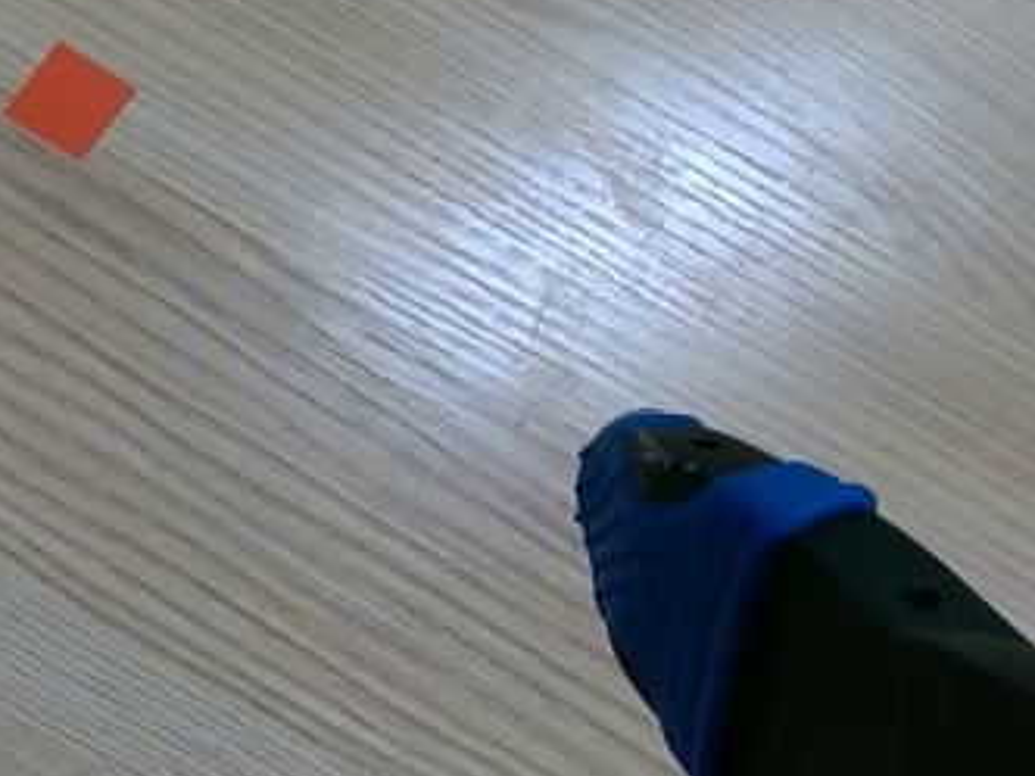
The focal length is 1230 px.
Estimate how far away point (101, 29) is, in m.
0.260
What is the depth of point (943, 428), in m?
0.275
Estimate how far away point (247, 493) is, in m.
0.249
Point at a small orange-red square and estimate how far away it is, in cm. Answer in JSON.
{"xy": [73, 98], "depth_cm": 25.6}
